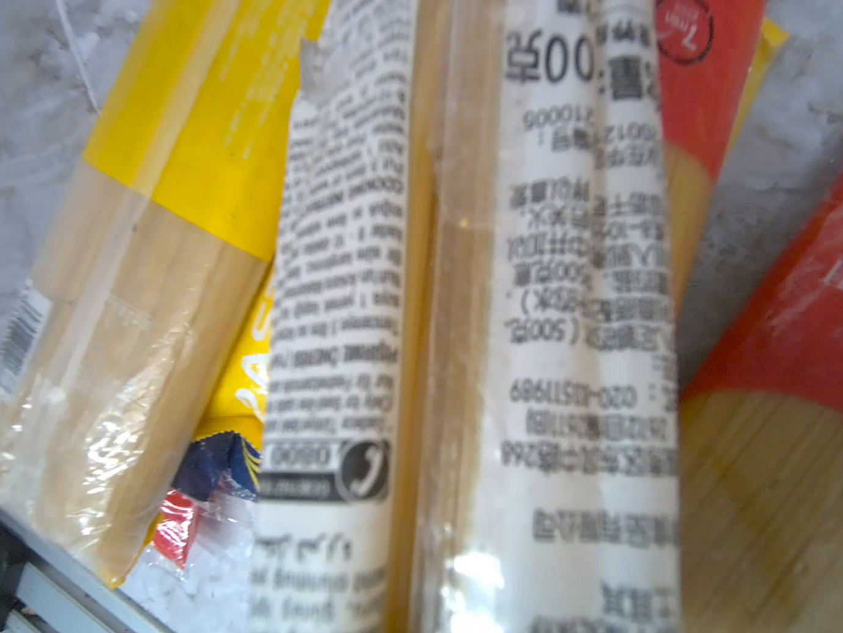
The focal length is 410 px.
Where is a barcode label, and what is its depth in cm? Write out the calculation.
Location: (32, 311)
Endpoints: (1, 390), (39, 292)
Size in pixels = √((39 − 1)² + (390 − 292)²) = 105 px
Physical size ≈ 3.6 cm
Distance from the camera = focal length × physical size ÷ size in pixels = 410 × 3.6 ÷ 105 = 14.1 cm
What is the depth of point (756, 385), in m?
0.135
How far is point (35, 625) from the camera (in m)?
0.254
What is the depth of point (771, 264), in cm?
15.0
